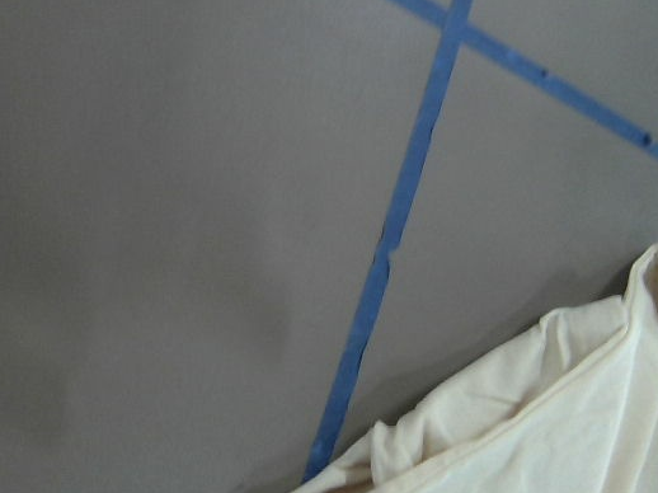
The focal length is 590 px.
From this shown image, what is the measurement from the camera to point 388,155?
233 millimetres

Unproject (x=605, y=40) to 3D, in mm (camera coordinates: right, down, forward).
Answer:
(130, -97, 285)

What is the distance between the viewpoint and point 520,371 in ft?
0.839

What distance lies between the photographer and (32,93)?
176mm

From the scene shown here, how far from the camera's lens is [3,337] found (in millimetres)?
173

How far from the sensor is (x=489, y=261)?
0.846ft

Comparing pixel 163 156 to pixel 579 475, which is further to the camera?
pixel 579 475

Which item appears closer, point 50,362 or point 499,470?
point 50,362

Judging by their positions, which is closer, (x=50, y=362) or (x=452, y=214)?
(x=50, y=362)

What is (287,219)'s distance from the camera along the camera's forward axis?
214 mm

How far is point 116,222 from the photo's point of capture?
0.188 meters

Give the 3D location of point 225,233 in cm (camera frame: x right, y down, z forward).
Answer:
(-3.6, -0.5, 20.4)

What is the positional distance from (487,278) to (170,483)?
5.95 inches

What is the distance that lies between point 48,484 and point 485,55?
0.230 meters

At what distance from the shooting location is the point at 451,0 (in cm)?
24.5

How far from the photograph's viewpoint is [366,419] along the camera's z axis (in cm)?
23.2

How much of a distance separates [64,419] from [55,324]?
3.0cm

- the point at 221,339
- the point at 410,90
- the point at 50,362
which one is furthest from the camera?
the point at 410,90

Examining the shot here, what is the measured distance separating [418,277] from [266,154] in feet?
0.264

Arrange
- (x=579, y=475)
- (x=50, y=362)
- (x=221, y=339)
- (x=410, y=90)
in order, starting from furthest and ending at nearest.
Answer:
(x=579, y=475) > (x=410, y=90) > (x=221, y=339) > (x=50, y=362)

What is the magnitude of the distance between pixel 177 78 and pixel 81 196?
0.050 m

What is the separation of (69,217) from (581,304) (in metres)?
0.226

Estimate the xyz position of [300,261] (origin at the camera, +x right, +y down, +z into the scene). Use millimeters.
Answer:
(-11, 5, 217)
